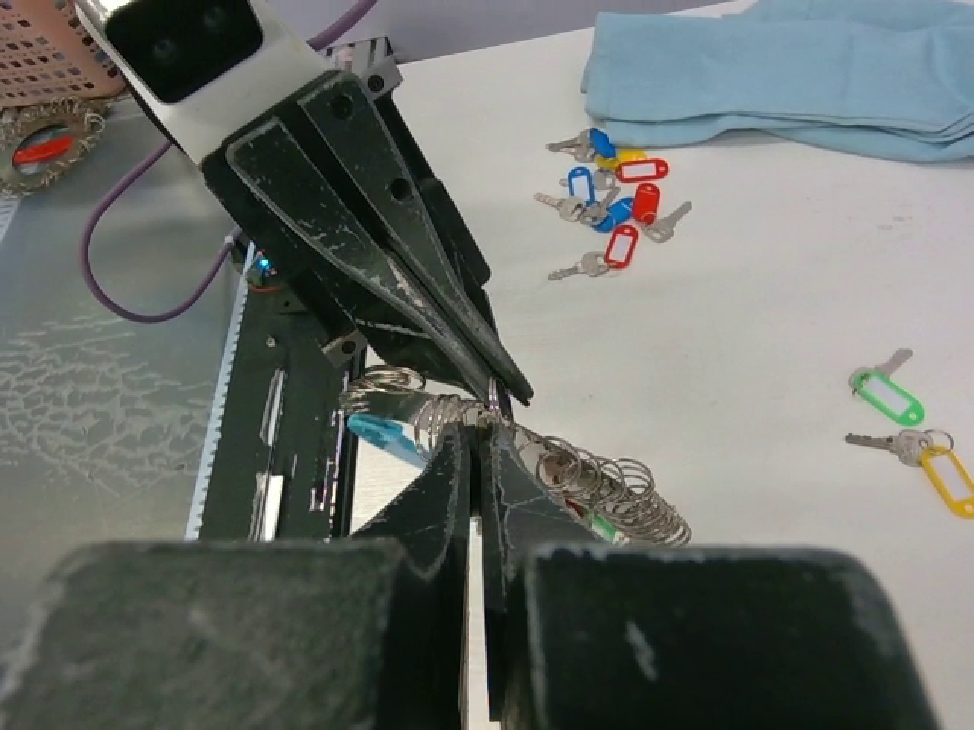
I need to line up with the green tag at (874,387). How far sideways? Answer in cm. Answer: Close to 28.2 centimetres to the right.
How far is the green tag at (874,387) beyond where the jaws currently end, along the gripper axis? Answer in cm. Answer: About 17.4 centimetres, forward only.
